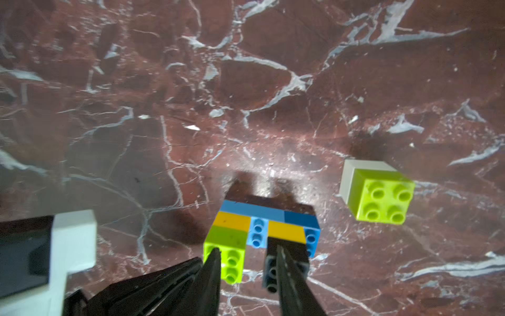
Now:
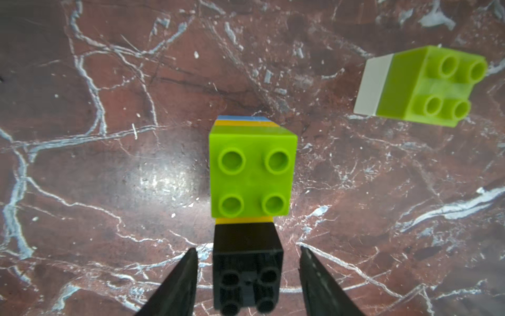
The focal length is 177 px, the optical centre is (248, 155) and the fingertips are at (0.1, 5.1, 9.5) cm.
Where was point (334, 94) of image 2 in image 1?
[321, 181]
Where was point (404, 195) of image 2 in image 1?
[399, 252]
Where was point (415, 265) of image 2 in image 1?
[425, 311]
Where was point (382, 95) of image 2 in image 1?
[349, 193]
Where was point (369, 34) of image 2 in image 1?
[344, 143]
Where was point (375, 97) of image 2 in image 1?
[347, 192]
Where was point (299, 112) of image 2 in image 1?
[296, 193]
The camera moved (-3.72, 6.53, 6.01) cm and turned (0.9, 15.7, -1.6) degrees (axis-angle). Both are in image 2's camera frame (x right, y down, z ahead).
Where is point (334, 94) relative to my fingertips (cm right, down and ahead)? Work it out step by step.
Same point in image 1: (321, 181)
Lens distortion: small
Without the rotation = (321, 181) rotated by (-0.9, -15.7, 1.6) degrees = (268, 183)
Parallax in y = 183 - 94 = 89 px
Pixels from centre = 183 - 155 = 28 px
Depth = (focal length * move down - pixels from centre * move ahead) / parallax = (177 * 6.53 - 28 * 6.01) / 89 = (1155.81 - 168.28) / 89 = 987.53 / 89 = 11.1 cm
Right of the camera ~ 5.4 cm
Down from the camera ~ -3.6 cm
From the fingertips = (right, down, depth) - fingertips = (5.4, -3.6, 11.1) - (0.1, 5.1, 9.5) = (5.3, -8.7, 1.6) cm
Between the fingers? no
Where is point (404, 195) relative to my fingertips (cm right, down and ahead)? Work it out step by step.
Same point in image 1: (399, 252)
Lens distortion: small
Without the rotation = (399, 252) rotated by (-0.9, -15.7, 1.6) degrees = (328, 243)
Parallax in x = 328 - 404 = -76 px
Pixels from centre = 328 - 248 = 80 px
Depth = (focal length * move right - pixels from centre * move ahead) / parallax = (177 * (-3.72) - 80 * 6.01) / (-76) = (-658.44 - 480.8) / (-76) = -1139.24 / (-76) = 15.0 cm
Right of the camera ~ 13.3 cm
Down from the camera ~ 3.2 cm
From the fingertips = (right, down, depth) - fingertips = (13.3, 3.2, 15.0) - (0.1, 5.1, 9.5) = (13.2, -1.9, 5.5) cm
Between the fingers? no
